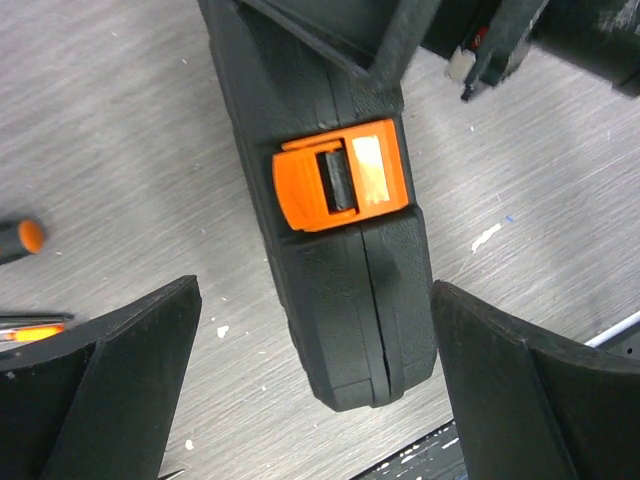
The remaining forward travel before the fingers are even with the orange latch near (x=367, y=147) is 4 centimeters.
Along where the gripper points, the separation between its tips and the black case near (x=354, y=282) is 1 centimeter.
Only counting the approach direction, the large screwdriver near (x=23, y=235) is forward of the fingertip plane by 8 centimeters.
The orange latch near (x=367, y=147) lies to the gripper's right.
